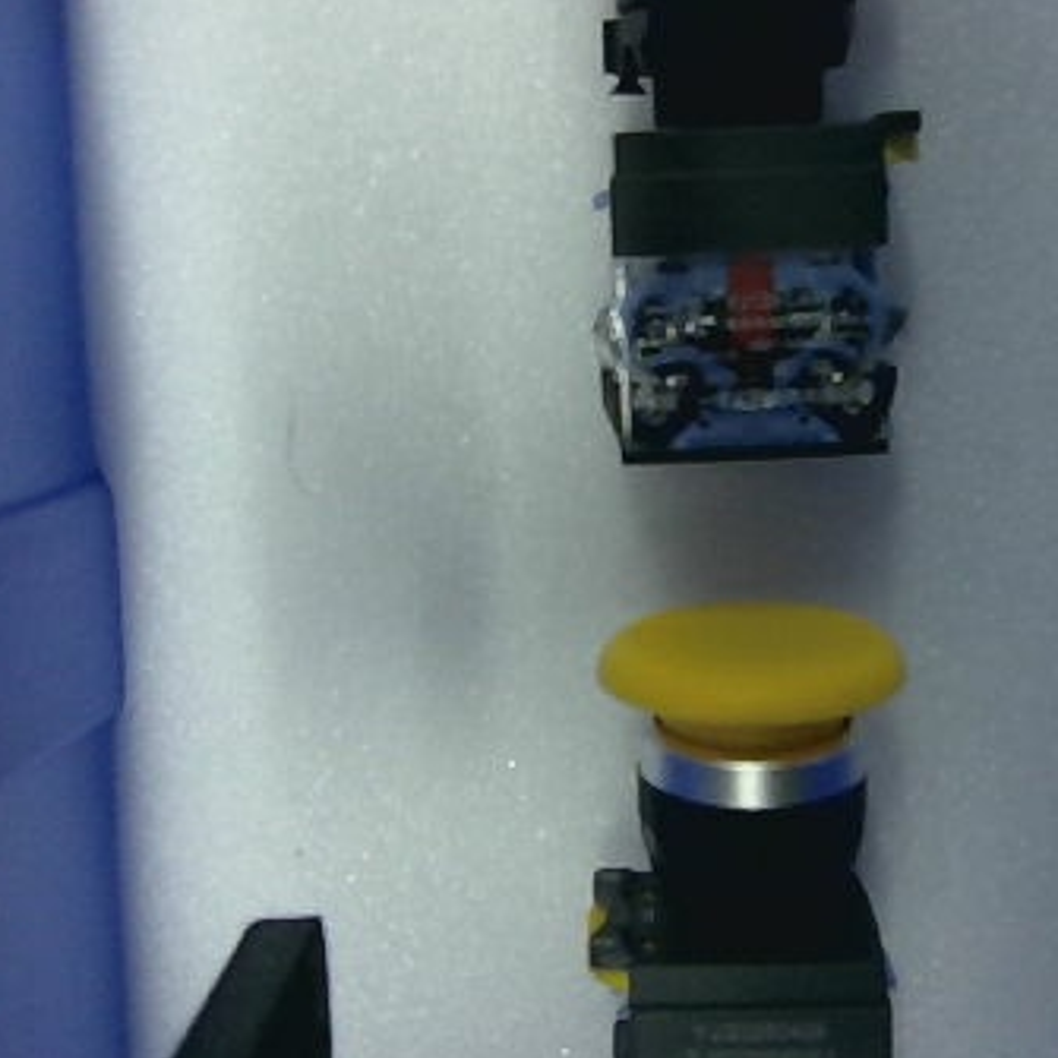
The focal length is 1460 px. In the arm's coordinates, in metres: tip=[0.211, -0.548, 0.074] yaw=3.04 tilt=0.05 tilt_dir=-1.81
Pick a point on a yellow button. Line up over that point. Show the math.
Yellow button: at (746, 661)
Going straight down, the gripper lands at: (774, 873)
Offset right in the image ≈ -0.004 m
Offset up in the image ≈ 0.026 m
Image right, in the arm's axes = (cos(yaw), sin(yaw)) = (cos(3.04), sin(3.04)) = (-0.995, 0.101)
Image up, in the arm's axes = (-sin(yaw), cos(yaw)) = (-0.101, -0.995)
Move = offset right × image right + offset up × image up = -0.004 × (-0.995, 0.101) + 0.026 × (-0.101, -0.995) = (0.001, -0.026) m
New position = tip + move = (0.211, -0.548) + (0.001, -0.026) = (0.212, -0.574) m
Length of the move = √(0.001² + (-0.026)²) = 0.026 m
Lined up already (within 0.02 m)? 0.026 ≥ 0.02, so no
